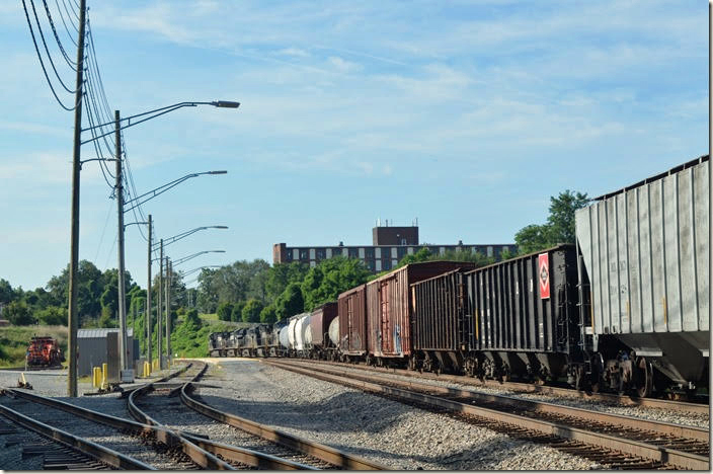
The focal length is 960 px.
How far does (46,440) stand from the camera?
15.7 m

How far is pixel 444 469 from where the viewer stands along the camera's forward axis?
12.4 metres

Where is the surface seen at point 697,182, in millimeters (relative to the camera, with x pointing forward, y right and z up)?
(14461, 5128, 815)

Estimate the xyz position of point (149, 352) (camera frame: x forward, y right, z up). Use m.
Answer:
(53.69, -11.57, -6.48)

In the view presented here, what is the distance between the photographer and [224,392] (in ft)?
99.5

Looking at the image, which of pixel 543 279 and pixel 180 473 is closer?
pixel 180 473

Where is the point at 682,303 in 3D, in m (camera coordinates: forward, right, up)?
(15.20, 5.15, -1.05)

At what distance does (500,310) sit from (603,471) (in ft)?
46.6

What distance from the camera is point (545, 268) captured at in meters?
21.1

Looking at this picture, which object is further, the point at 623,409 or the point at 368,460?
the point at 623,409

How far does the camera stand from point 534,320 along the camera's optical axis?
870 inches

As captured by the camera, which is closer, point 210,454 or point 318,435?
point 210,454

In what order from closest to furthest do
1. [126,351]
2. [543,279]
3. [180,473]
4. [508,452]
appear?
[180,473] → [508,452] → [543,279] → [126,351]

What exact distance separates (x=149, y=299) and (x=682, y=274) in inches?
1638

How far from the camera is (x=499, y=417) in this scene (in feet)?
52.2

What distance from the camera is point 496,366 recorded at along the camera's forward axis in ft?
86.5

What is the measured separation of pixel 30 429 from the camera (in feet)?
57.6

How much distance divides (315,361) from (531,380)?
35.4m

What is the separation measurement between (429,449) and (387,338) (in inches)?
939

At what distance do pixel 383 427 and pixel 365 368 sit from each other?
81.4 feet

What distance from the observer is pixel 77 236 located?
26688 mm

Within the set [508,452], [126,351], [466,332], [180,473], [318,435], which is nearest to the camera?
[180,473]

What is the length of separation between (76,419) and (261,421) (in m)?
3.85
